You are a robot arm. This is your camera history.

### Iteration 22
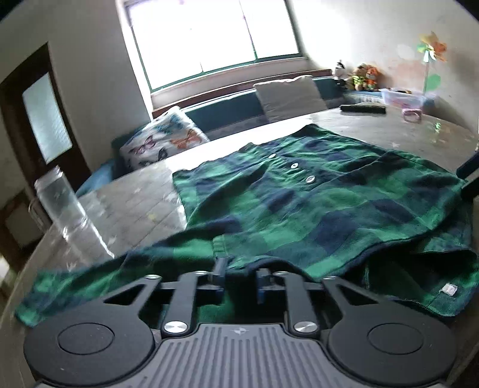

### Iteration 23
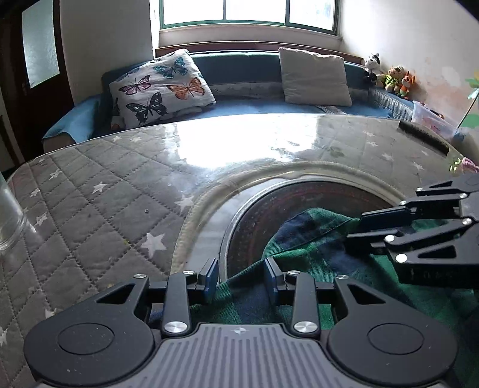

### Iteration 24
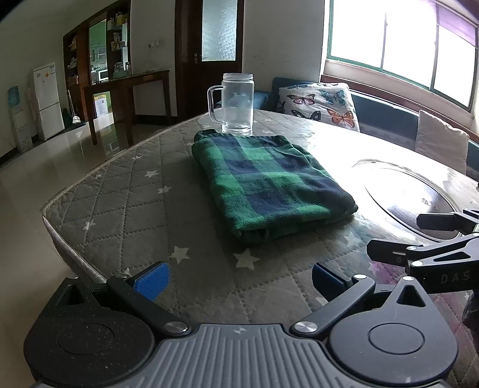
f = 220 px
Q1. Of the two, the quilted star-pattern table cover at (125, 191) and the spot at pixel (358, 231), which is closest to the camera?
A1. the spot at pixel (358, 231)

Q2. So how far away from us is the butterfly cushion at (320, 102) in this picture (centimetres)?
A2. 148 cm

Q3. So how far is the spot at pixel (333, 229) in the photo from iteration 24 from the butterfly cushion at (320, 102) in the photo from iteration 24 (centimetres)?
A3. 157 cm

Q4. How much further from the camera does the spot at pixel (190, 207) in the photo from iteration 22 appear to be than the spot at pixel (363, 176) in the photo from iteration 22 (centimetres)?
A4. 7 cm

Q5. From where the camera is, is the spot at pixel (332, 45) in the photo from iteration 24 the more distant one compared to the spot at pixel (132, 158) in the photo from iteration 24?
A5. yes

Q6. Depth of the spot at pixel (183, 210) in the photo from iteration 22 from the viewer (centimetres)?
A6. 33 cm

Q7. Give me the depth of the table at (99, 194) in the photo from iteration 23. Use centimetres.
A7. 24 cm

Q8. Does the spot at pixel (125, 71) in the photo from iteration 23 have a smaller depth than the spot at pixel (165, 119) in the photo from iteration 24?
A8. yes

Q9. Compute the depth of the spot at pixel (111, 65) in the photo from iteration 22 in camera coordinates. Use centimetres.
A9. 141 cm

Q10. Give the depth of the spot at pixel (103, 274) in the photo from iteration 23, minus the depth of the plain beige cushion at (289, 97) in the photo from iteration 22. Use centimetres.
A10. -156 cm

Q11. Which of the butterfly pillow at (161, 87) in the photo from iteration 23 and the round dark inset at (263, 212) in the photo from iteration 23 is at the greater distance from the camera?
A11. the butterfly pillow

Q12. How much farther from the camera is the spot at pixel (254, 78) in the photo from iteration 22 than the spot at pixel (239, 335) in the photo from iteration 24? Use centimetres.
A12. 226 cm

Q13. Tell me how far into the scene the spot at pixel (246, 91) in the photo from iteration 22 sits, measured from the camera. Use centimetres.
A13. 185 cm

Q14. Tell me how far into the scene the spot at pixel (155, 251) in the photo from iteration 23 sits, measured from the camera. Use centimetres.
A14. 19 cm

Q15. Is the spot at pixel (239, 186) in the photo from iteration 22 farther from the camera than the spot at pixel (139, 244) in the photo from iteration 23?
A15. yes

